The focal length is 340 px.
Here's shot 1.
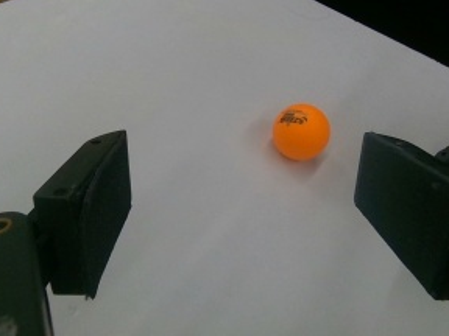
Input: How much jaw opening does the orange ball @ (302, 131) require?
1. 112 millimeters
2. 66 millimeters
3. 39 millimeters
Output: 3. 39 millimeters
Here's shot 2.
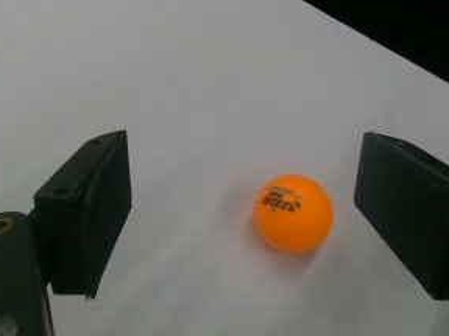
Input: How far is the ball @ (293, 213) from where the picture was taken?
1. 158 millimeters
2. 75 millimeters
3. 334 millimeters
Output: 1. 158 millimeters
